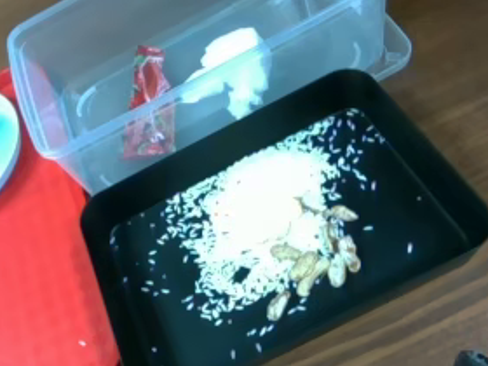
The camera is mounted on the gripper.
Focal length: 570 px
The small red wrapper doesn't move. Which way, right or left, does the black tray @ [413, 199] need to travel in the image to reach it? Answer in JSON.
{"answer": "left"}

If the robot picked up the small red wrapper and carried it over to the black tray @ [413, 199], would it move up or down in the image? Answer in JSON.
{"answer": "down"}

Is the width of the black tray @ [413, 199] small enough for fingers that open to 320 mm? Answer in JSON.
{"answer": true}

